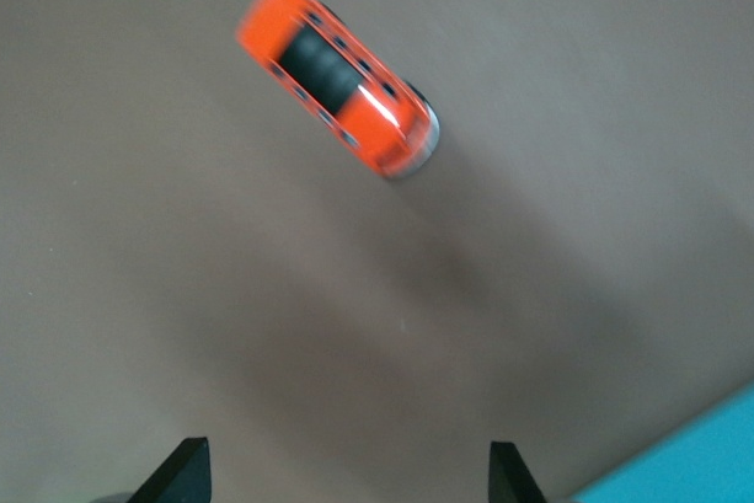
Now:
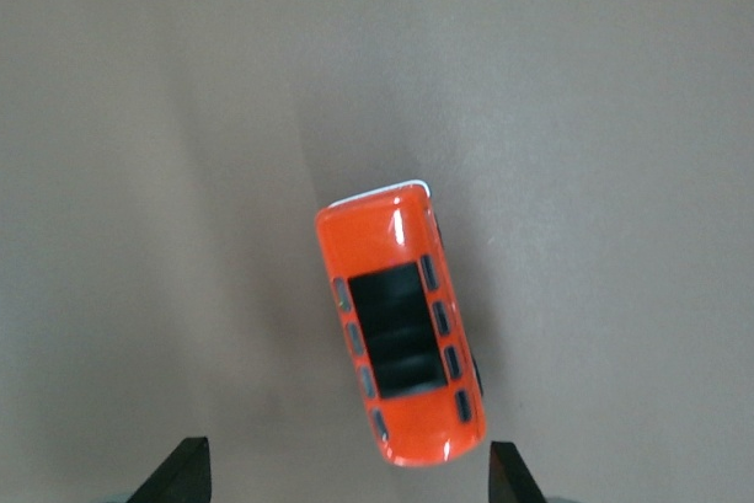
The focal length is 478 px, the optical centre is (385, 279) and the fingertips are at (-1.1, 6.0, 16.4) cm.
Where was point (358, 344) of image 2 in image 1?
[304, 95]
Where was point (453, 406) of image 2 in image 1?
[378, 90]
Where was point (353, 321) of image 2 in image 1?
[293, 83]
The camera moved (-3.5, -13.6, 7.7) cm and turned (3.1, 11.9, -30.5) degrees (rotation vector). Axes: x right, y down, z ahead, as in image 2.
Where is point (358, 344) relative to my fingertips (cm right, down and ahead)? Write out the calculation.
In image 1: (304, 95)
Lens distortion: small
Without the rotation = (304, 95) rotated by (-3.1, -11.9, 30.5) degrees = (307, 76)
Disparity in y = 76 - 344 = -268 px
Pixels from centre = 76 - 279 = -203 px
Depth = (focal length × move down - pixels from centre × move ahead) / disparity = (478 × (-13.6) - (-203) × 7.7) / (-268) = (-6500.8 - (-1563.1)) / (-268) = -4937.7 / (-268) = 18.4 cm
Right of the camera = (x - centre x) × depth / focal length = (358 - 385) × 18.4 / 478 = -1.0 cm
Down from the camera = (y - centre y) × depth / focal length = (344 - 279) × 18.4 / 478 = 2.5 cm
Offset = (right, down, depth) - fingertips = (-1.0, 2.5, 18.4) - (-1.1, 6.0, 16.4) = (0.1, -3.5, 2.0) cm
Between the fingers? no
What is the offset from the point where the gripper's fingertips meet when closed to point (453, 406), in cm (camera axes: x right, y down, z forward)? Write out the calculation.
In image 1: (378, 90)
Lens distortion: small
Without the rotation = (378, 90) rotated by (-3.1, -11.9, 30.5) degrees = (373, 114)
Disparity in y = 114 - 406 = -292 px
Pixels from centre = 114 - 279 = -165 px
Depth = (focal length × move down - pixels from centre × move ahead) / disparity = (478 × (-13.6) - (-165) × 7.7) / (-292) = (-6500.8 - (-1270.5)) / (-292) = -5230.3 / (-292) = 17.9 cm
Right of the camera = (x - centre x) × depth / focal length = (453 - 385) × 17.9 / 478 = 2.5 cm
Down from the camera = (y - centre y) × depth / focal length = (406 - 279) × 17.9 / 478 = 4.8 cm
Offset = (right, down, depth) - fingertips = (2.5, 4.8, 17.9) - (-1.1, 6.0, 16.4) = (3.6, -1.2, 1.5) cm
Between the fingers? no
